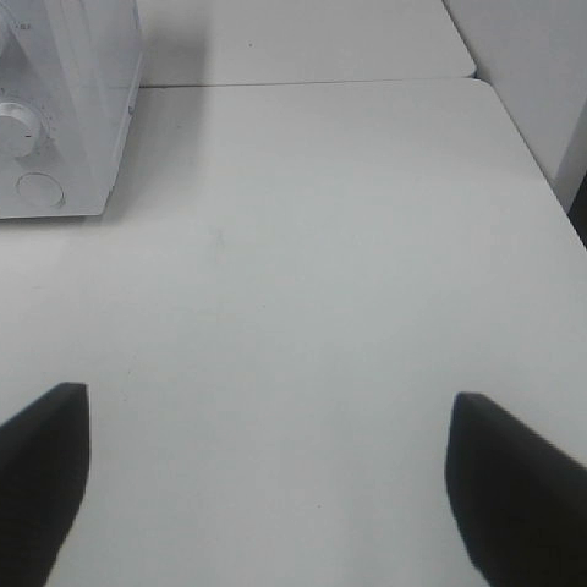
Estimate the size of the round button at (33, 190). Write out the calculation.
True size ~ 3.5 cm
Edges: (17, 190), (61, 190)
Apparent size = 61 - 17 = 44 px
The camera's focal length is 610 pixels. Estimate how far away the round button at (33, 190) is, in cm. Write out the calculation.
Depth = focal length * true size / apparent size = 610 * 3.5 / 44 = 48.5 cm
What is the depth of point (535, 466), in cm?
9.3
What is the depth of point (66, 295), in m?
0.48
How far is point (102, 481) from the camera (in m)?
0.37
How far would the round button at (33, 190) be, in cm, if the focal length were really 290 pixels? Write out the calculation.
Depth = focal length * true size / apparent size = 290 * 3.5 / 44 = 23.1 cm
